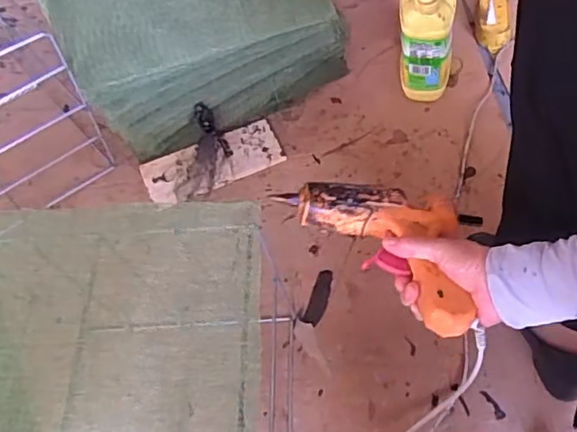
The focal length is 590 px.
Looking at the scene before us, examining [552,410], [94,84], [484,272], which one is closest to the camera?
[484,272]

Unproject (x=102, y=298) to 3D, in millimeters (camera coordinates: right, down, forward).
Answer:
(-149, 68, 519)

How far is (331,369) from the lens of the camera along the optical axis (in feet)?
2.413

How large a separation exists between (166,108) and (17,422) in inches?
18.69

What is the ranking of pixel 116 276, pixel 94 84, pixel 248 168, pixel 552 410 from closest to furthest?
pixel 116 276
pixel 552 410
pixel 94 84
pixel 248 168

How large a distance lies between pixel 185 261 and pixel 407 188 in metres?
0.408

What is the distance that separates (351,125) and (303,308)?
0.299m

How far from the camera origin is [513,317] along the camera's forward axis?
46.2 centimetres

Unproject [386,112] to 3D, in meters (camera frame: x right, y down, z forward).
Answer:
(0.155, -0.163, 0.902)

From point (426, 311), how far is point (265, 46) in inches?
19.24

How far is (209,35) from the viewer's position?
764 mm

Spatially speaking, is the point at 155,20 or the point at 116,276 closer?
the point at 116,276

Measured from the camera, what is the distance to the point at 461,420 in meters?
0.680

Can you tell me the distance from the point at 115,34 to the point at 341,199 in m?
0.399

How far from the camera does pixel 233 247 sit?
0.530m

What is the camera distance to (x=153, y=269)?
52.4cm

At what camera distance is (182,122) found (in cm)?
88.7

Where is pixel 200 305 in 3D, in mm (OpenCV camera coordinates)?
(-70, 74, 506)

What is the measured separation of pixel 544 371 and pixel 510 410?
6.3cm

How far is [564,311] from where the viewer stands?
43.4cm

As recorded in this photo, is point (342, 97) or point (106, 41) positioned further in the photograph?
point (342, 97)

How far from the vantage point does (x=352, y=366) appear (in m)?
0.731

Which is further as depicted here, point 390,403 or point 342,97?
point 342,97
